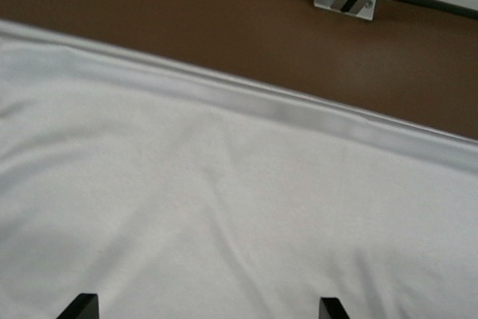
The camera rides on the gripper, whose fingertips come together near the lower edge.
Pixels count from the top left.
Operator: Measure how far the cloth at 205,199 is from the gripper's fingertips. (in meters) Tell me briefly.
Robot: About 0.292 m straight-line.
